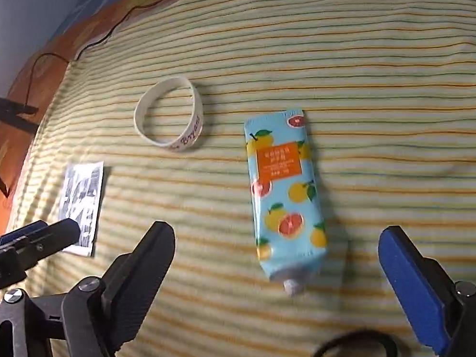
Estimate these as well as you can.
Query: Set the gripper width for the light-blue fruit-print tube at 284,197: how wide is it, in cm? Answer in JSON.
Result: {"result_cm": 3.4}
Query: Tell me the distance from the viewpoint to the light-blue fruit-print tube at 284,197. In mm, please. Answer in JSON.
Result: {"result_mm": 148}
